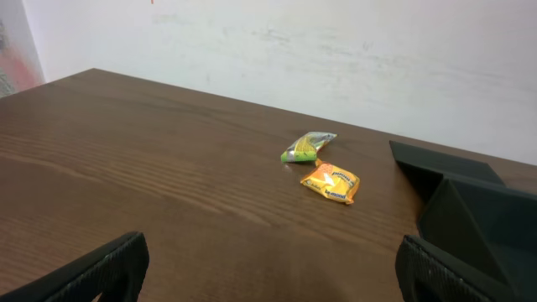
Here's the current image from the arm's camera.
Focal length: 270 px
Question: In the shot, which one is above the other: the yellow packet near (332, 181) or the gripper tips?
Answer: The yellow packet near (332, 181).

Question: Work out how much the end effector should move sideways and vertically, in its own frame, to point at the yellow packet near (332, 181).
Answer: 3.4 inches right, 5.2 inches down.

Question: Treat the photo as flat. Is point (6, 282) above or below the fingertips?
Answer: Below.

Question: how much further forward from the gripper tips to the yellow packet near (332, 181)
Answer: 9.9 inches.

